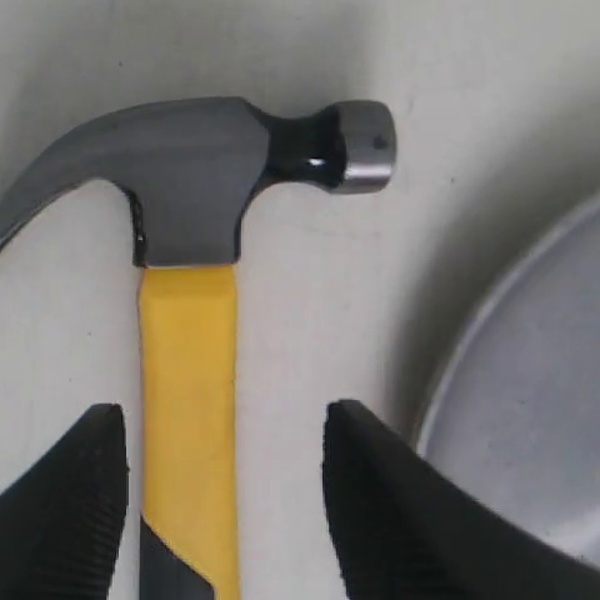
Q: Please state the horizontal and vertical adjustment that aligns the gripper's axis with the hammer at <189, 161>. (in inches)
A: 0.3in to the left, 1.9in up
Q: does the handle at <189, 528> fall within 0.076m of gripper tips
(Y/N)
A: Y
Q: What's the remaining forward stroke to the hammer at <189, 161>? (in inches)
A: 1.5in
